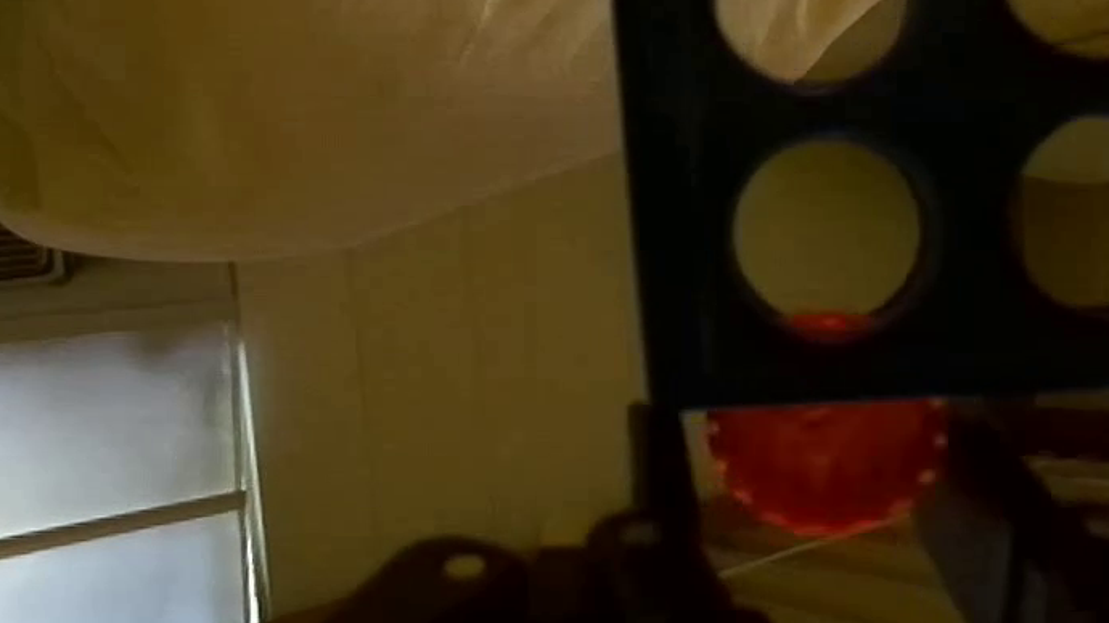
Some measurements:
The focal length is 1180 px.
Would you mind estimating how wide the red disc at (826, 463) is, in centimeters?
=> approx. 1.7 cm
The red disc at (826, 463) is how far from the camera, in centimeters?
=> approx. 15.4 cm
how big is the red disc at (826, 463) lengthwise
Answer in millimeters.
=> approx. 30 mm
